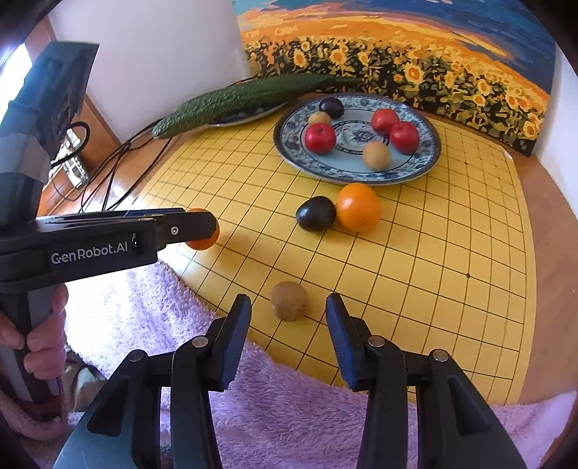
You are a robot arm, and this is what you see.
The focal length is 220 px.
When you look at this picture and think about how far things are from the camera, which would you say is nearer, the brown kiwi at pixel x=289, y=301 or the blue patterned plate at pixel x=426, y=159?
The brown kiwi.

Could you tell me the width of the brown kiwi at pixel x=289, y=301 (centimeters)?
2.2 cm.

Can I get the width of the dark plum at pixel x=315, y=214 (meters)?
0.029 m.

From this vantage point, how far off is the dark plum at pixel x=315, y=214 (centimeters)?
15.0 cm.

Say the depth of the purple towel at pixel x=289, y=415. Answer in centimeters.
8.6 cm.

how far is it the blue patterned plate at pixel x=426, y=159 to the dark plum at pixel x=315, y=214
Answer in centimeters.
12.4 cm.

